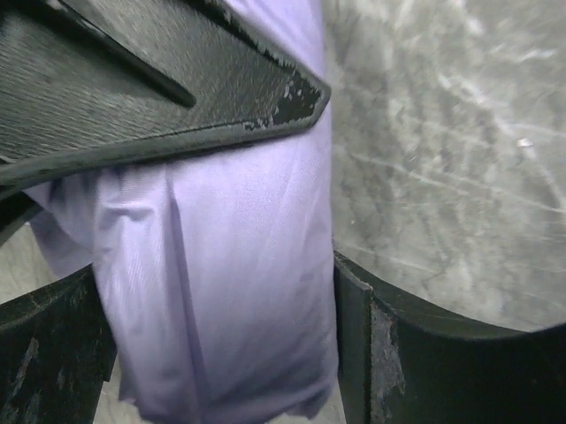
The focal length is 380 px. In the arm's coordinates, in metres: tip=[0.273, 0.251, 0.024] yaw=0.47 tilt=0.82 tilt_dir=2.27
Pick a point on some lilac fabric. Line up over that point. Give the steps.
Lilac fabric: pixel (199, 231)
Where the gripper would land: (226, 258)
Gap right in the picture: about 0.008 m (measured in the arm's xy plane; from this camera angle, the point appears left of the landing spot)
Gap up in the picture: about 0.017 m
Picture right, in the arm's axes = (cos(yaw), sin(yaw)) = (cos(0.47), sin(0.47)) = (0.892, 0.453)
Picture up, in the arm's axes = (-sin(yaw), cos(yaw)) = (-0.453, 0.892)
Move = gap right * picture right + gap up * picture up = 0.008 * (0.892, 0.453) + 0.017 * (-0.453, 0.892) = (-0.001, 0.019) m
New position = tip + move = (0.273, 0.251) + (-0.001, 0.019) = (0.272, 0.270) m
Distance to move = sqrt((-0.001)^2 + 0.019^2) = 0.019 m
Lined up to begin with (within 0.02 m)? 0.019 < 0.02, so yes
